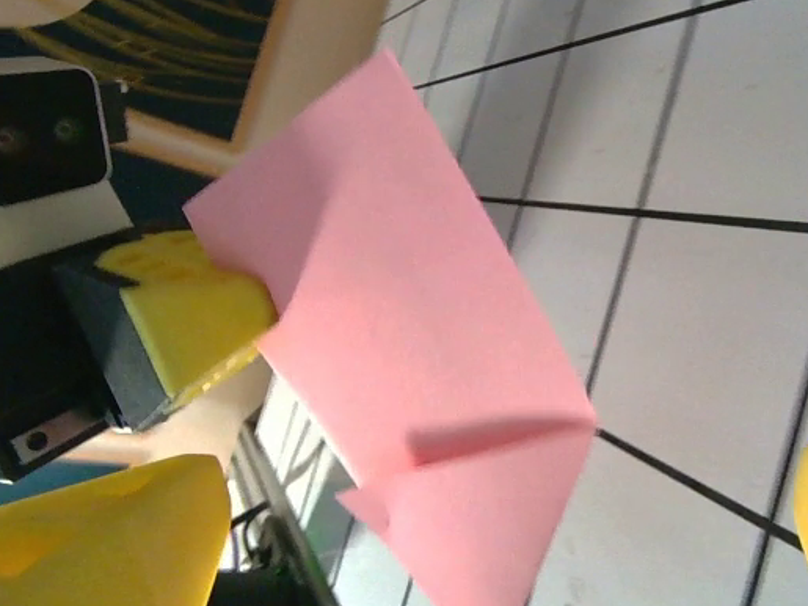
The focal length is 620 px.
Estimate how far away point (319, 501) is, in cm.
50.9
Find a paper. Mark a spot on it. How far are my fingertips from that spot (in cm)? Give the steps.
Where the fingertips would meet: at (506, 482), depth: about 9.3 cm
Paper: at (414, 339), depth: about 16.5 cm
Ahead = object depth - fingertip depth = 16.5 - 9.3 = 7.2 cm
Right of the fingertips: about -2.3 cm
Down from the fingertips: about -1.1 cm
Straight-line distance = sqrt(ahead^2 + right^2 + down^2) = sqrt(7.2^2 + (-2.3)^2 + (-1.1)^2) = 7.6 cm
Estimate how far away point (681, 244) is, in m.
0.26
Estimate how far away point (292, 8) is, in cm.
74.3
